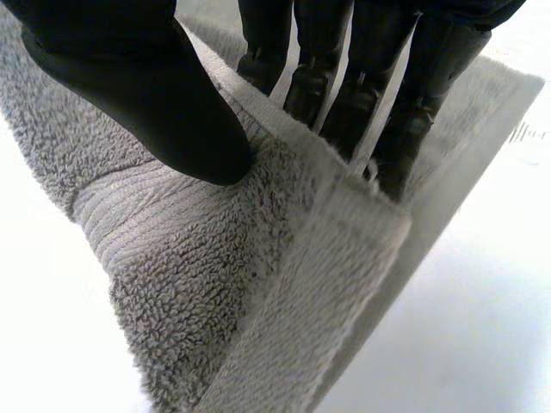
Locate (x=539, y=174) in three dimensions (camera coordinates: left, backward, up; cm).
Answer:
(-13.9, -17.5, 1.5)

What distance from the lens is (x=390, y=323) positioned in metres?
0.135

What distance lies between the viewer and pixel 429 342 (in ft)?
0.433

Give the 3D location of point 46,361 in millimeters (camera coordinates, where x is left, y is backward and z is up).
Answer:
(92, -136, -64)

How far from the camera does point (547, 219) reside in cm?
16.5

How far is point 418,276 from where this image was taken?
144 millimetres

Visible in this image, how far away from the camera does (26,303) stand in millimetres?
145

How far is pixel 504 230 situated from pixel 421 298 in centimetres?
5.8

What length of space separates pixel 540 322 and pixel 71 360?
194 millimetres

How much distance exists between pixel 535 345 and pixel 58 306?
198 millimetres

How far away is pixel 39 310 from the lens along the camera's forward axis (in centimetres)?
14.4

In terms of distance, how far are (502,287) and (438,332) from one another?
4.0cm

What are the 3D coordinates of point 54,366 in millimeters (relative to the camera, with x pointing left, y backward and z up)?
(88, -136, -66)

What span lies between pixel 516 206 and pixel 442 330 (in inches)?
3.10

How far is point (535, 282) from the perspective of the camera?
0.493 feet

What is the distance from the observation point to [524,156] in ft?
0.580

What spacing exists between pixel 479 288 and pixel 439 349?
3.6 cm

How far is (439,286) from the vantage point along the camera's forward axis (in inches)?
5.67
